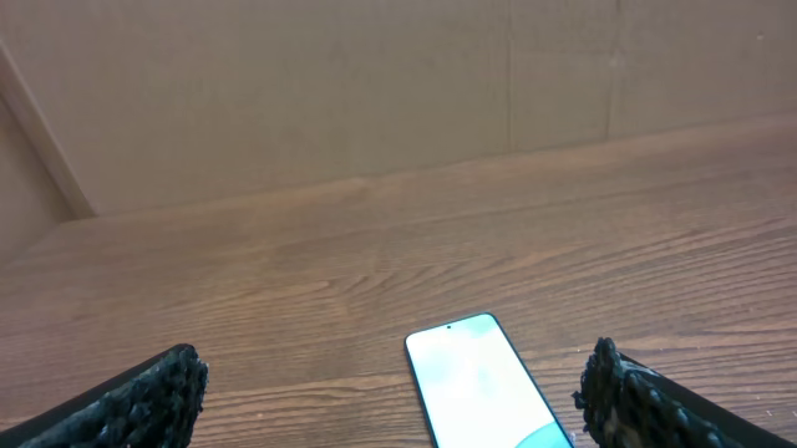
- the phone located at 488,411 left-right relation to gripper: right
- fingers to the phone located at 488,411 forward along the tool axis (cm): 10.5
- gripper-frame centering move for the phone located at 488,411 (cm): right: 5.6, then down: 14.4
